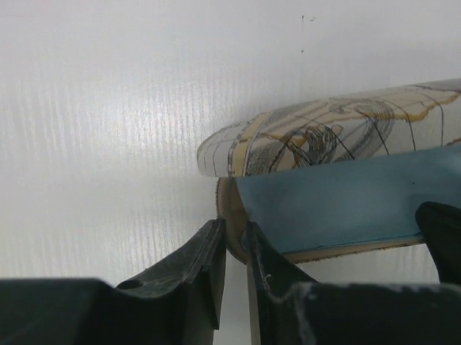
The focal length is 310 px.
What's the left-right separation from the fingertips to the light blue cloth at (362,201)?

6.6 cm to the right

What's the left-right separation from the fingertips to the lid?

5.5 cm to the right

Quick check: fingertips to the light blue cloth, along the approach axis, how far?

~1.7 cm

